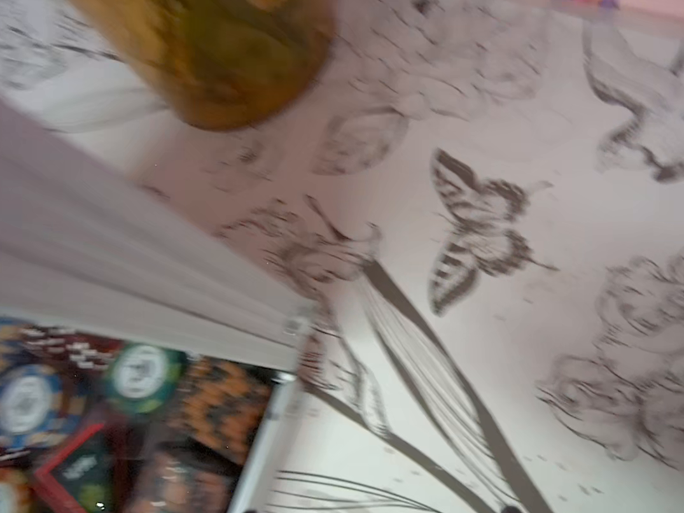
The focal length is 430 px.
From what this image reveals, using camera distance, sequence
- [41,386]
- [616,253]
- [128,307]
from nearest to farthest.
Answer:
[128,307], [616,253], [41,386]

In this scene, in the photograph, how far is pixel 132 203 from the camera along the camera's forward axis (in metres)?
0.105

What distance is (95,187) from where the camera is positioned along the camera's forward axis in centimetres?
9.7

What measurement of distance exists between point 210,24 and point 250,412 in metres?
0.206

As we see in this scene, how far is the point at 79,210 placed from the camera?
0.094m

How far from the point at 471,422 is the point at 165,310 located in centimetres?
15.3

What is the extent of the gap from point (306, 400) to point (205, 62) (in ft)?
0.670

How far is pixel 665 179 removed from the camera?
0.731 ft

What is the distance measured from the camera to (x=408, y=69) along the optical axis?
0.298 meters

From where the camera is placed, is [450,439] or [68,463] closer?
[450,439]

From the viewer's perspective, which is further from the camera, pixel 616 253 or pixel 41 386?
pixel 41 386

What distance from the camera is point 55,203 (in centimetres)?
9.0

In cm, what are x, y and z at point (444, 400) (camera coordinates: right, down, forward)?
(5.3, 6.9, 21.1)

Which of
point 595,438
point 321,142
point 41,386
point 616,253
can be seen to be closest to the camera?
point 595,438

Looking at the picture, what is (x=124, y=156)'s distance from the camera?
337 millimetres

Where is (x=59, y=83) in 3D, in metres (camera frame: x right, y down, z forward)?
(-0.233, -0.133, 0.391)

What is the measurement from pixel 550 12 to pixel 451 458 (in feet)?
0.891

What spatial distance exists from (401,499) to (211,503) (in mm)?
87

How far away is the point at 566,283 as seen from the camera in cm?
21.6

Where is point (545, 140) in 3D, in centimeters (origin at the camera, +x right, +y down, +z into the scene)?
(12.2, -6.4, 25.1)

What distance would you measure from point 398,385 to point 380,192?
11.1 centimetres

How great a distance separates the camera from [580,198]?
231mm

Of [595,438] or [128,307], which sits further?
[595,438]
